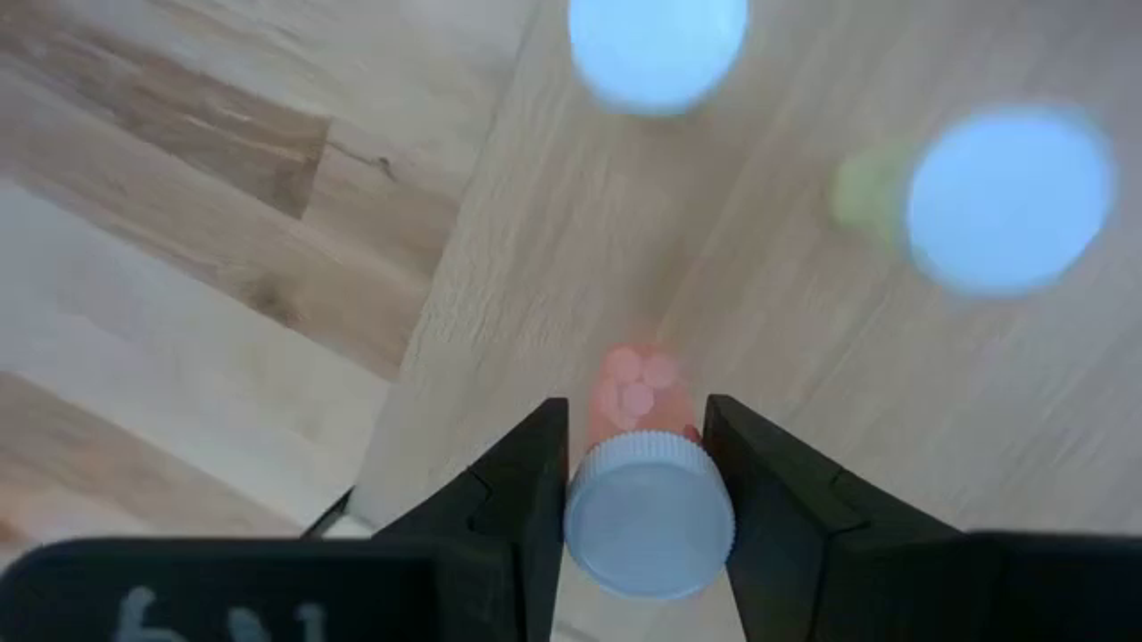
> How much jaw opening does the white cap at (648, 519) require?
1.0 in.
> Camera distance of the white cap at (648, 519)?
3.4 in.
